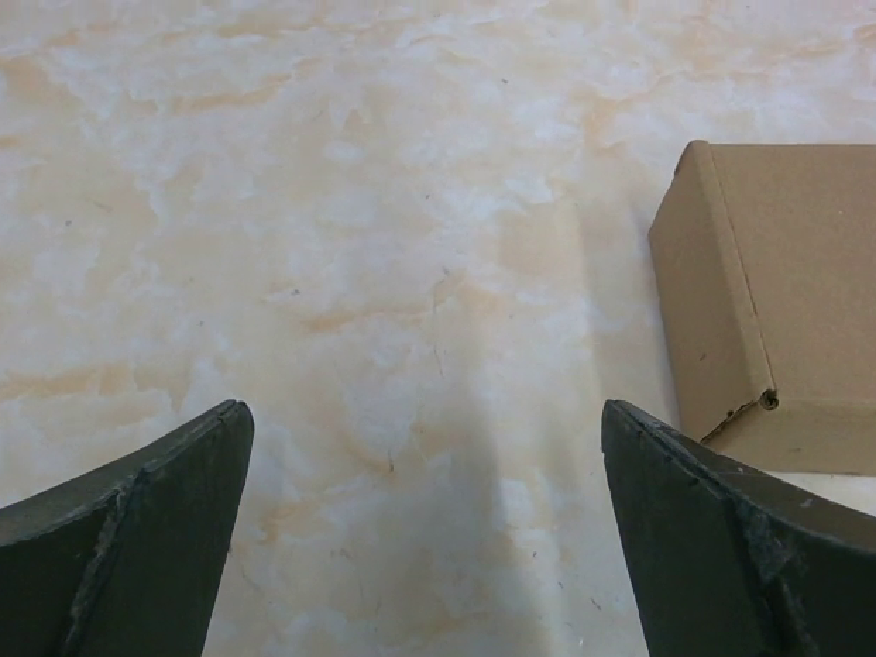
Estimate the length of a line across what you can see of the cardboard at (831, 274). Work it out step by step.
Physical size ≈ 10.3 cm
Opposite edges: (829, 471), (833, 146)
Apparent size = √((833 - 829)² + (471 - 146)²) = 325 px
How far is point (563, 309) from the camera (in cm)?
22.6
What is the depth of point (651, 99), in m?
0.276
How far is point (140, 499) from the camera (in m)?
0.093
